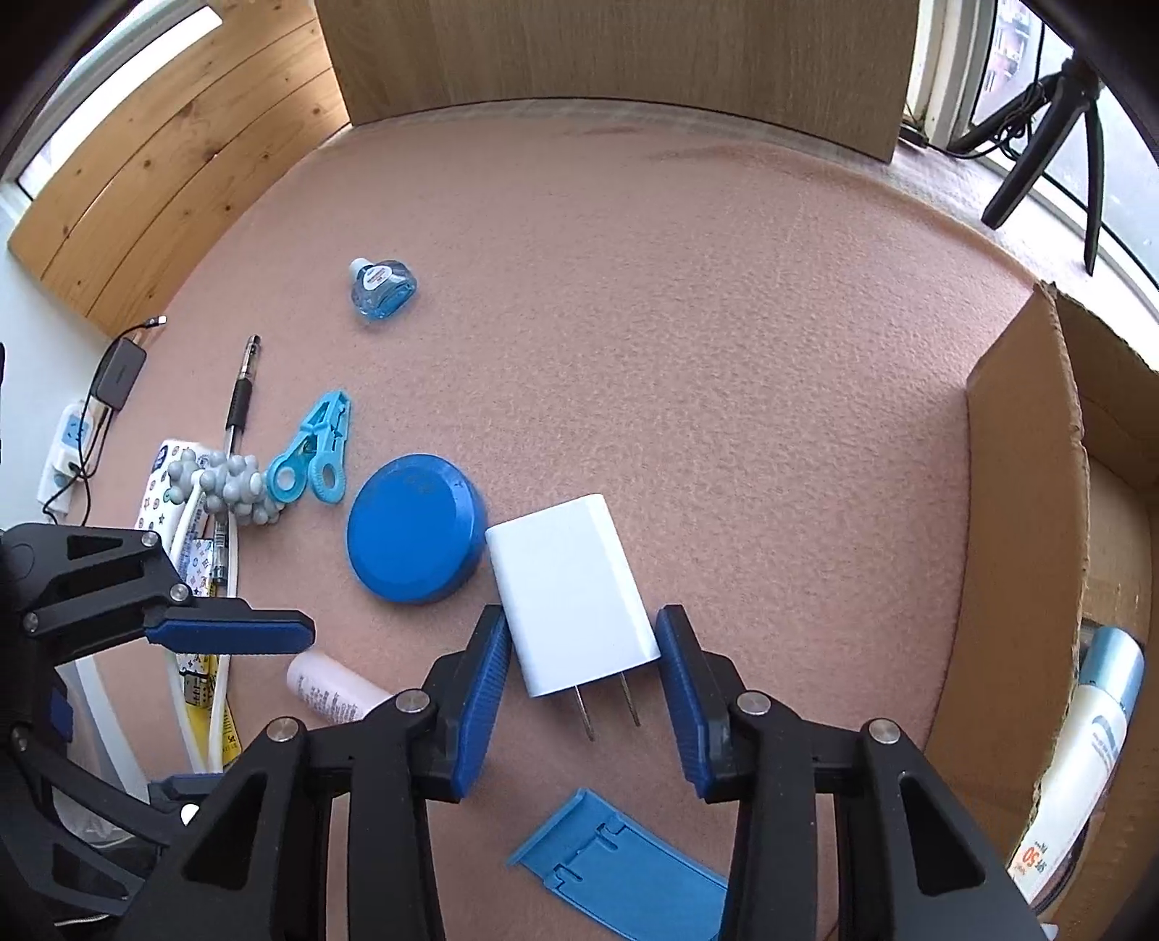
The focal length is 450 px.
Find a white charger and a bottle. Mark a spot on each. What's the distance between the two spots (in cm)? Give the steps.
White charger: pixel (577, 619), depth ≈ 10.7 cm
Bottle: pixel (384, 285), depth ≈ 17.0 cm
Offset across the image ≈ 15.5 cm
Depth offset = 17.0 - 10.7 = 6.3 cm
Distance = √(offset across the image² + depth offset²) = √(15.5² + 6.3²) = 16.7 cm
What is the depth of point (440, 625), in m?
0.14
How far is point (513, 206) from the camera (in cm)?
19.7
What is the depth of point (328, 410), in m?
0.16
